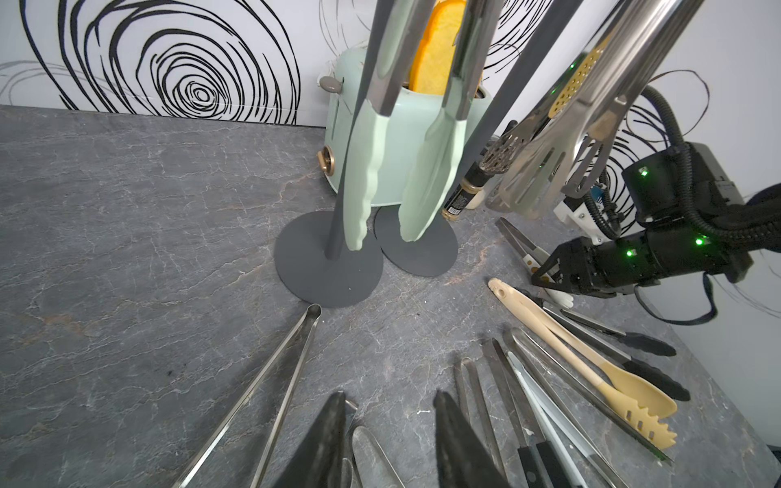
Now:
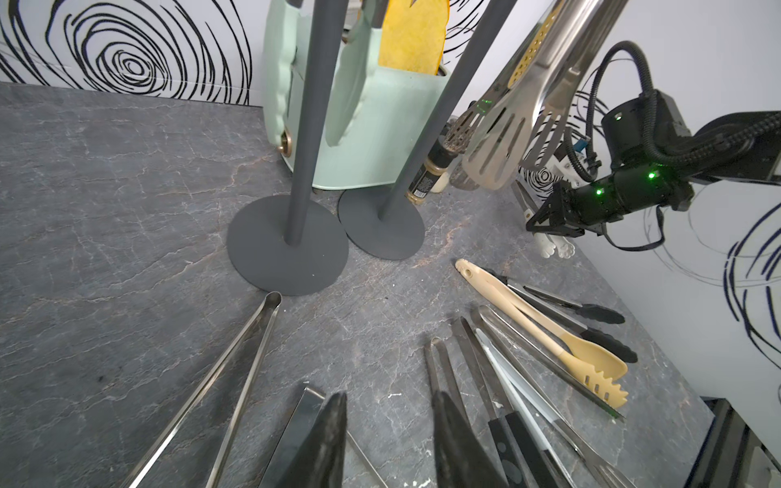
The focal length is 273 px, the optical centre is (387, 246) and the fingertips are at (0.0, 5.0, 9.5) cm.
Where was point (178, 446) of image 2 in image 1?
[229, 439]
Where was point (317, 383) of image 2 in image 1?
[350, 393]
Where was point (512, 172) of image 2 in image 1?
[551, 202]
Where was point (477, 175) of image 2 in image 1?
[513, 203]
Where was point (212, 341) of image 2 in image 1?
[260, 346]
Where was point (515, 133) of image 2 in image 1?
[555, 165]
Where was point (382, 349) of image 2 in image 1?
[412, 365]
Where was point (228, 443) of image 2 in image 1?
[272, 442]
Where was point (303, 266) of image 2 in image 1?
[341, 280]
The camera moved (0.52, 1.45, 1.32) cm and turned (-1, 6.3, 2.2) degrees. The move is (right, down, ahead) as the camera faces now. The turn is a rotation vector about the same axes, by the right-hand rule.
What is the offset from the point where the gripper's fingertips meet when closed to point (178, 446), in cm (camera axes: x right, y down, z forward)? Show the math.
Match in image 1: (229, 439)
Lens distortion: small
With the camera's turn undone = (229, 439) rotated by (1, -6.3, -2.2) degrees = (197, 452)
Disparity in x = 197 - 178 = 19 px
Pixels from centre = 197 - 387 = -190 px
Depth = (focal length · move right - pixels from centre · move ahead) / disparity = (273 · 0.52 - (-190) · 1.32) / 19 = (141.96 - (-250.8)) / 19 = 392.76 / 19 = 20.7 cm
Right of the camera ≈ -15.9 cm
Down from the camera ≈ 14.2 cm
Offset = (right, down, depth) - fingertips = (-15.9, 14.2, 20.7) - (0.0, 5.0, 9.5) = (-15.9, 9.2, 11.2) cm
Would the fingertips close on that exact spot? no
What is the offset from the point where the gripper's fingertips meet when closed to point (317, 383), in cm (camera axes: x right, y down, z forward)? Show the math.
Match in image 1: (350, 393)
Lens distortion: small
With the camera's turn undone = (350, 393) rotated by (1, -6.3, -2.2) degrees = (325, 392)
Disparity in y = 392 - 383 = 9 px, too small to triangulate
Depth ≈ 26.5 cm
Right of the camera ≈ -6.8 cm
Down from the camera ≈ 12.4 cm
Offset = (right, down, depth) - fingertips = (-6.8, 12.4, 26.5) - (0.0, 5.0, 9.5) = (-6.8, 7.4, 17.0) cm
Would the fingertips close on that exact spot? no
